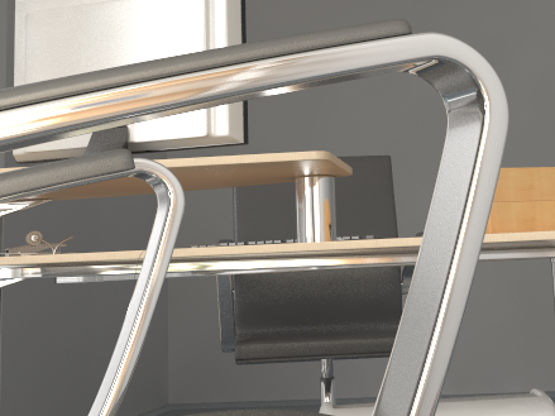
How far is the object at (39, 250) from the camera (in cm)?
246.6
